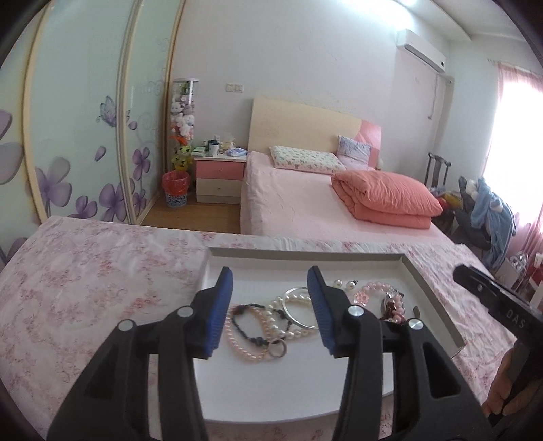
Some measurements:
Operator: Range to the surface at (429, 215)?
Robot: approximately 1.111 m
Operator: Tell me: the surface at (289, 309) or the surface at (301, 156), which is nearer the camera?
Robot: the surface at (289, 309)
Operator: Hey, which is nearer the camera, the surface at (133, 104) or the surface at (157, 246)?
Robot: the surface at (157, 246)
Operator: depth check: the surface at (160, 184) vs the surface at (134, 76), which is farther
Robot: the surface at (160, 184)
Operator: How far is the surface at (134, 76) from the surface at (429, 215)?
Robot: approximately 2.249 m
